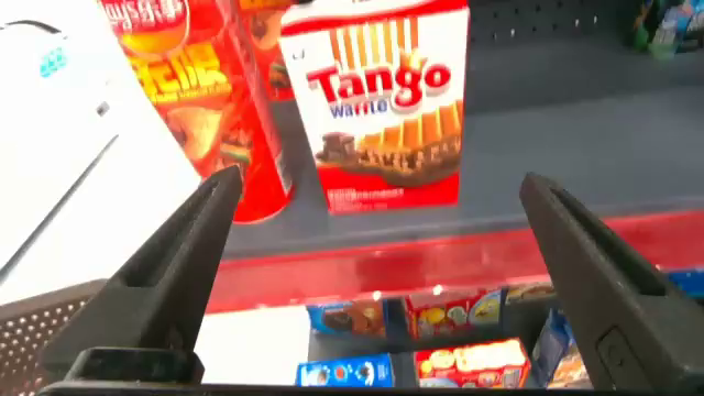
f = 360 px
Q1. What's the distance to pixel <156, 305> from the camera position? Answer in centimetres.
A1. Along the camera's viewing axis, pixel <156, 305> is 8 centimetres out.

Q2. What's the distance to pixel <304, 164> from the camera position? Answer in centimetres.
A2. Along the camera's viewing axis, pixel <304, 164> is 32 centimetres out.

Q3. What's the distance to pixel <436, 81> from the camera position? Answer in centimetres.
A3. Along the camera's viewing axis, pixel <436, 81> is 20 centimetres out.

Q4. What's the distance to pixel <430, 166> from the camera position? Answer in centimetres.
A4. Along the camera's viewing axis, pixel <430, 166> is 24 centimetres out.

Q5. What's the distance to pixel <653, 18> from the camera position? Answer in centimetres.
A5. Along the camera's viewing axis, pixel <653, 18> is 37 centimetres out.

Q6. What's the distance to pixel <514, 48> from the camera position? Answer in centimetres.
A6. Along the camera's viewing axis, pixel <514, 48> is 43 centimetres out.

